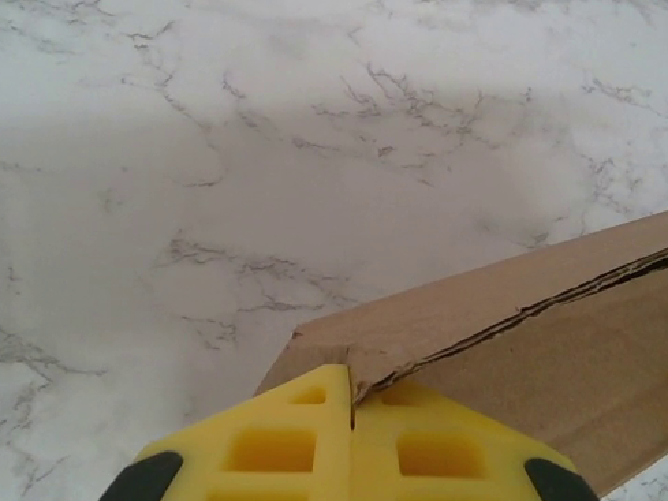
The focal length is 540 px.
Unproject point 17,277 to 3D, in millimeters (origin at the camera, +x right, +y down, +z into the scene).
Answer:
(-141, 12, 240)

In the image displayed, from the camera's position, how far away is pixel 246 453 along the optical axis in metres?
0.073

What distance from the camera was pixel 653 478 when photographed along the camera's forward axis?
35.4 centimetres

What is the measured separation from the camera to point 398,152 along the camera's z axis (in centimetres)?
34.5

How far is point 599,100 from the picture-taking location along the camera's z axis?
1.478 ft

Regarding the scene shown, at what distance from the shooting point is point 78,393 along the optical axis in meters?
0.237

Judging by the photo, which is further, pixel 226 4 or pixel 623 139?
pixel 623 139

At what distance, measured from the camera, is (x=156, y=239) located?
26.9 centimetres

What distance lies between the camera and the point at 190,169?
0.286 meters

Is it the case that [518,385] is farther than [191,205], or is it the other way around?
[191,205]

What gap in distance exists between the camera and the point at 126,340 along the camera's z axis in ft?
0.823

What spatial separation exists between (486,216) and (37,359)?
10.76 inches

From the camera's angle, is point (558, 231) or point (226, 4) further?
point (558, 231)

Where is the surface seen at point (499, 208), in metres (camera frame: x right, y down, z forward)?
(0.115, -0.029, 0.367)

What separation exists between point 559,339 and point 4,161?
249 mm

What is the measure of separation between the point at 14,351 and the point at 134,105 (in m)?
0.134

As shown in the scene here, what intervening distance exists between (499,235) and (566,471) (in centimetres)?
31.3

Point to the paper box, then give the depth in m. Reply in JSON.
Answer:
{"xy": [570, 344], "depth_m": 0.153}
